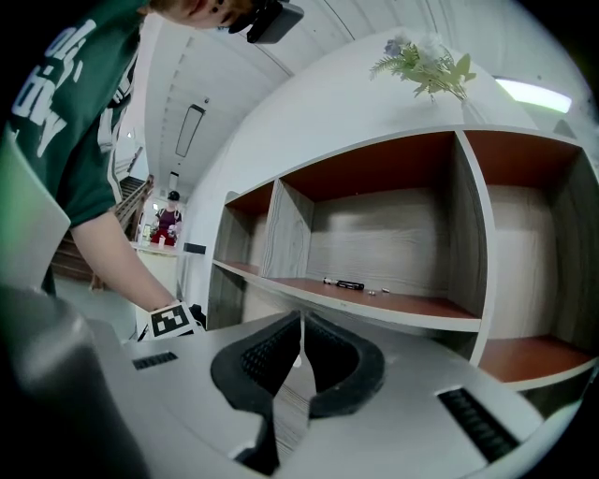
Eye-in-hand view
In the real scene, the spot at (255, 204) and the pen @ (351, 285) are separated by 39.2 cm, point to point.
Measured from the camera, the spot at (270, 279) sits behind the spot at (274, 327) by 17.4 cm.
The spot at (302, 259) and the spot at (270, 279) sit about 12.6 cm from each other.
